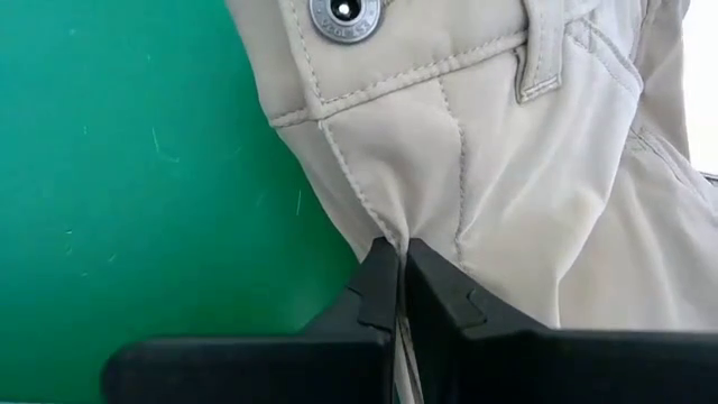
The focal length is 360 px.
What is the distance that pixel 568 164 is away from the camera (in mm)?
149

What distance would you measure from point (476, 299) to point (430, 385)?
0.024 metres

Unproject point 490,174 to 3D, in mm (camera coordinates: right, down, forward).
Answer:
(47, -10, 128)

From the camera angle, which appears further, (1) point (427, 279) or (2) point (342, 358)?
(1) point (427, 279)

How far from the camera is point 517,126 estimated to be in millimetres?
138

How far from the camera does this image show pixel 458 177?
0.121 m

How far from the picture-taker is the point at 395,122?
0.110m

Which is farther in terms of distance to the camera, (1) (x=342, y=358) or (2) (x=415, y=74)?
(2) (x=415, y=74)

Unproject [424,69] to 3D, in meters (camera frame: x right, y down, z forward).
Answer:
(0.022, -0.044, 0.118)

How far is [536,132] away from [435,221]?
0.061 meters

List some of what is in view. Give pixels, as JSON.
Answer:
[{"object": "metal button", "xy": [341, 14]}]

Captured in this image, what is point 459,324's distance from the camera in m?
0.060

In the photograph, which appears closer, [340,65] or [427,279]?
[427,279]

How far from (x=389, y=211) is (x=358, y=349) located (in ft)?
0.244

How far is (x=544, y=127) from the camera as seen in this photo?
0.143 metres

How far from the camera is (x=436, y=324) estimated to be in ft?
0.232

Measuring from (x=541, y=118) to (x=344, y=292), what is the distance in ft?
0.379

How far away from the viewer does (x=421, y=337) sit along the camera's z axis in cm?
8.3
